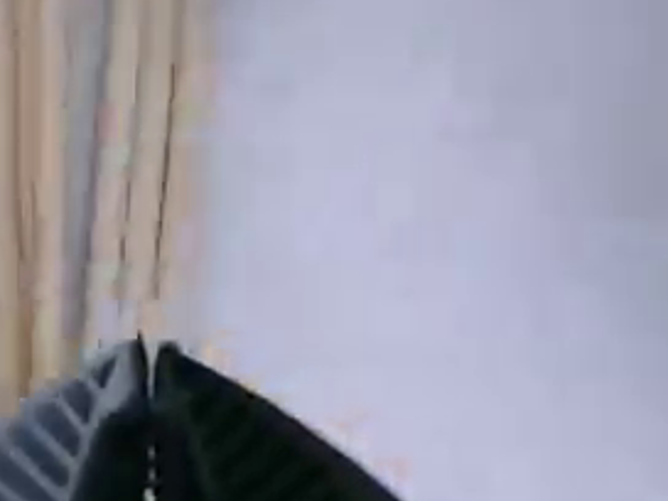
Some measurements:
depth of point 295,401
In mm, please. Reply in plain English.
The estimated depth of point 295,401 from the camera is 197 mm.
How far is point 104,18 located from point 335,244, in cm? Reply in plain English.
Between point 104,18 and point 335,244, the distance is 5.7 cm.
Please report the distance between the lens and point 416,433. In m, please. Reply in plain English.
The depth of point 416,433 is 0.195 m.
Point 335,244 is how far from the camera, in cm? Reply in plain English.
Point 335,244 sits 19.3 cm from the camera.
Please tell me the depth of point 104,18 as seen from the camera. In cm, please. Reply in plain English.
From the viewpoint of this photo, point 104,18 is 19.3 cm away.
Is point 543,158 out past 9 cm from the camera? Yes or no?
Yes
